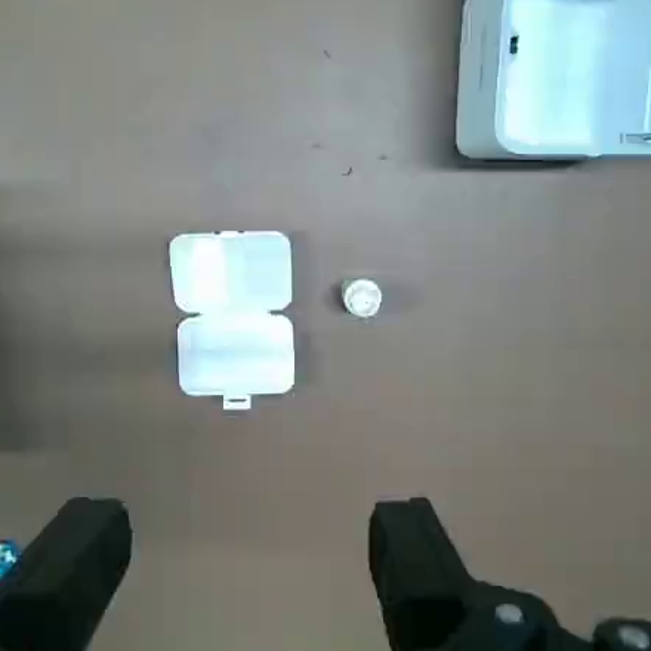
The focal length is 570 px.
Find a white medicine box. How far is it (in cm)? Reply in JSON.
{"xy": [231, 277], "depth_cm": 52.9}
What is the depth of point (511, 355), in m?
0.568
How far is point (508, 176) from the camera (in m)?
0.528
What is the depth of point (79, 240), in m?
0.536
